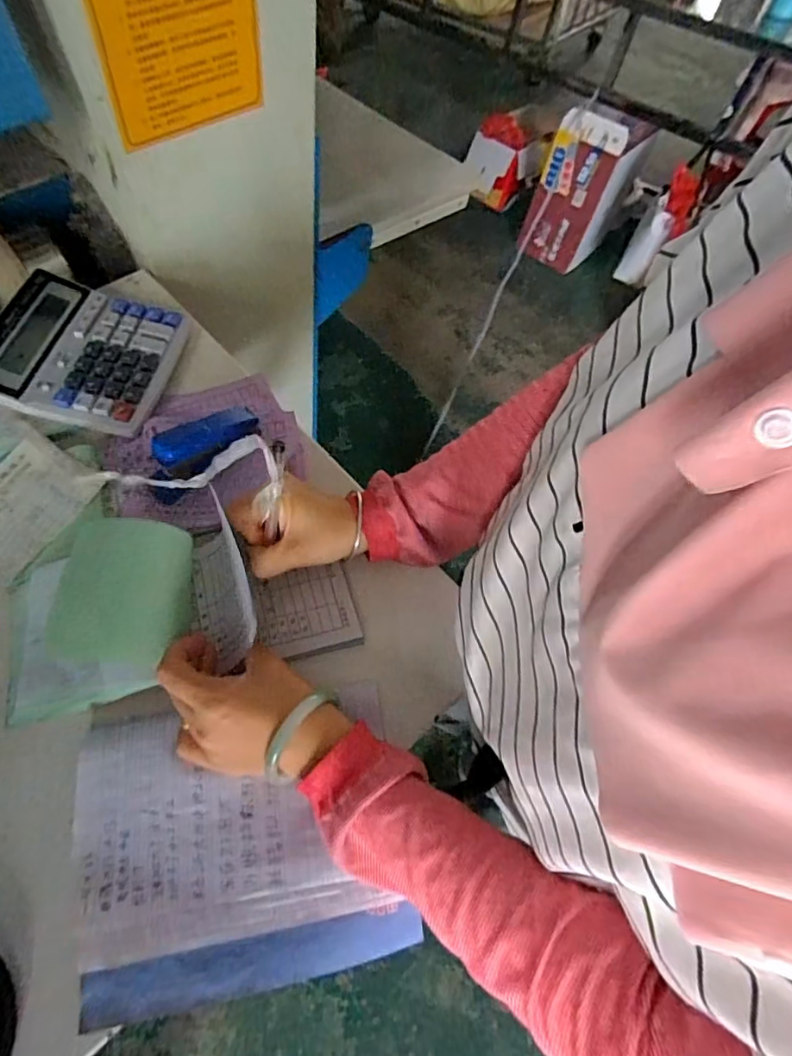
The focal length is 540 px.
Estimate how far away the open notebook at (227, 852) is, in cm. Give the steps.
Opposite edges: (79, 919), (422, 922)
Real size ≈ 22.6 cm
Apparent size = √((422 - 79)² + (922 - 919)²) = 343 px
Distance = focal length × real size / apparent size = 540 × 22.6 / 343 = 35.6 cm
